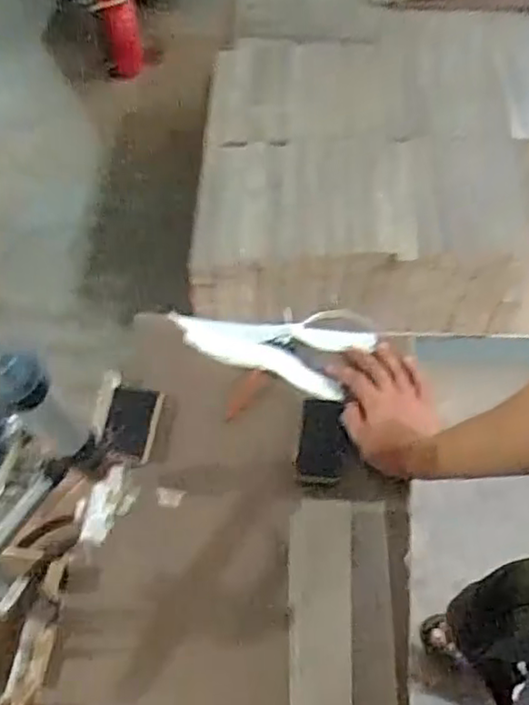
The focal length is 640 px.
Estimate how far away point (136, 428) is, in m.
0.771
